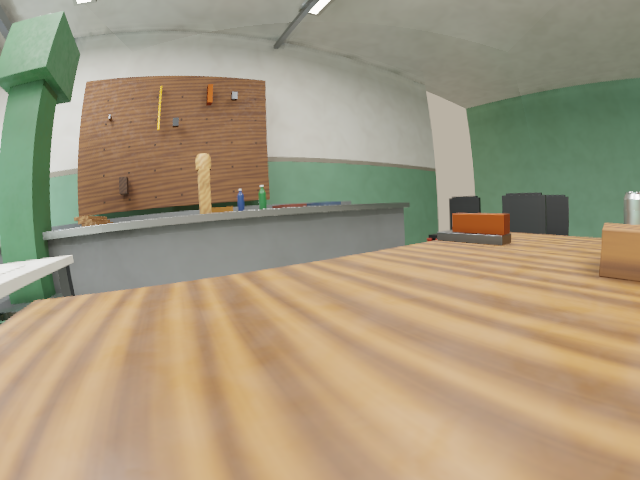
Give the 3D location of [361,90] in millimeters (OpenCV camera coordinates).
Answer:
(743, -2677, 4449)

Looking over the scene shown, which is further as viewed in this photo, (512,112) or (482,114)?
(482,114)

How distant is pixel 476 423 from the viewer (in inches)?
3.42

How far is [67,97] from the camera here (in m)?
1.247

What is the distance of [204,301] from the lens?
0.285 meters

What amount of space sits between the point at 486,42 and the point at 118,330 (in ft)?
17.884

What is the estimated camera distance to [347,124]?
4.337 metres

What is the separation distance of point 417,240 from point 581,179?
4333 millimetres

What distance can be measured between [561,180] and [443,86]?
358.0 centimetres

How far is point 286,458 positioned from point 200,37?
4505mm

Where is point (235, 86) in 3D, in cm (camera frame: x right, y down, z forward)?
(-106.8, -194.0, 303.5)

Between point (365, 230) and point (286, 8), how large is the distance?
311.7 centimetres

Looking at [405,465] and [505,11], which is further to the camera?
[505,11]

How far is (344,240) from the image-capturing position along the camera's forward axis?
2.360 metres

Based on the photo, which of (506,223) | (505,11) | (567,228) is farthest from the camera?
(505,11)

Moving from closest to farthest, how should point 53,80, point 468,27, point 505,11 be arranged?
1. point 53,80
2. point 505,11
3. point 468,27

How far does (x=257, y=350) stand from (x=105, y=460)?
0.122 m

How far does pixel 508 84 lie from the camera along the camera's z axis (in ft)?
15.223

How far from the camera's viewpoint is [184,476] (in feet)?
0.221

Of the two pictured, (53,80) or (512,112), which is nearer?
(53,80)

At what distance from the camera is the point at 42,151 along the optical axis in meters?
1.082

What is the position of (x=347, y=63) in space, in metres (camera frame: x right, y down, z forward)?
(0.492, -3.156, 4.266)

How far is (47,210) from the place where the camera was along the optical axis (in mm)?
1209
